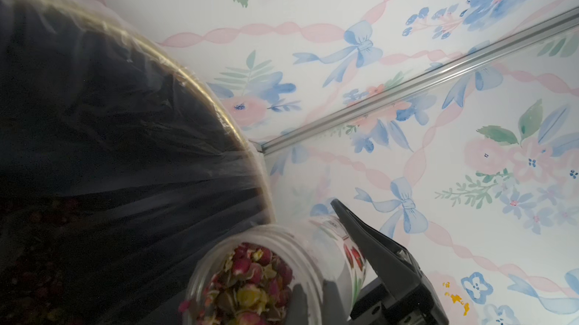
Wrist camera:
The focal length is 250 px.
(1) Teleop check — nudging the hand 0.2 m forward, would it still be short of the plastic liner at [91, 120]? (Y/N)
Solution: N.
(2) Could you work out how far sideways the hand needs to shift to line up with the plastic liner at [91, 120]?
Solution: For the plastic liner at [91, 120]: 0.156 m left.
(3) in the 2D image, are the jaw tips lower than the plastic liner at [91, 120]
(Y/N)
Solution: Y.
